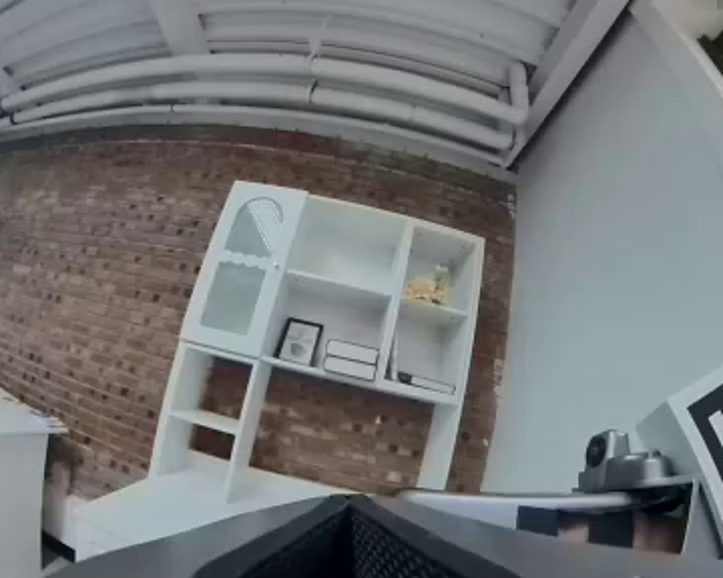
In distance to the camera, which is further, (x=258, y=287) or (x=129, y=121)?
(x=129, y=121)

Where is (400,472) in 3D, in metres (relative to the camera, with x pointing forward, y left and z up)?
(1.149, -0.178, -0.782)

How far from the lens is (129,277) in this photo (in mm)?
1322

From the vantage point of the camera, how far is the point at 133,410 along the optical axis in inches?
43.81

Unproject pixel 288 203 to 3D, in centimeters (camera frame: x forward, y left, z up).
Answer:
(114.5, 27.5, 33.1)

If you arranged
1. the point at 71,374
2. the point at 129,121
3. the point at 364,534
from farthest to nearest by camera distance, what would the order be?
the point at 129,121 → the point at 71,374 → the point at 364,534

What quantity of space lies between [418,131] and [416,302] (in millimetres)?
1043

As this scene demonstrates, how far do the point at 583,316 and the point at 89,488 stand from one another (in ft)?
7.514

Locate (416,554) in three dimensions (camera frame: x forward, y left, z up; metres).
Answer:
(0.060, -0.016, -0.068)

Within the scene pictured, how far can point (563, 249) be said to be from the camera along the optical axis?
1182 millimetres

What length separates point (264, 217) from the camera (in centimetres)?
112.0

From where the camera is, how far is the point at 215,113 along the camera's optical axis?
64.54 inches

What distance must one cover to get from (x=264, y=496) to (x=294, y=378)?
50.1cm

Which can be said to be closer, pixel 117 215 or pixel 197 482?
pixel 197 482

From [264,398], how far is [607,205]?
155.2 centimetres

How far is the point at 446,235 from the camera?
1.203 meters

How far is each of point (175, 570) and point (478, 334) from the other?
1499 millimetres

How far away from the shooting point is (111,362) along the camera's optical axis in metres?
1.174

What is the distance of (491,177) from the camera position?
1.740 metres

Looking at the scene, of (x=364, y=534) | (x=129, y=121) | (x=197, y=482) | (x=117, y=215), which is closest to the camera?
(x=364, y=534)

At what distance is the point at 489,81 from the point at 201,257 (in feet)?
5.839

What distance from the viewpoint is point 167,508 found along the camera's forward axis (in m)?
0.620

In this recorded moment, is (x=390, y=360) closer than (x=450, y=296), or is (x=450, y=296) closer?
(x=390, y=360)
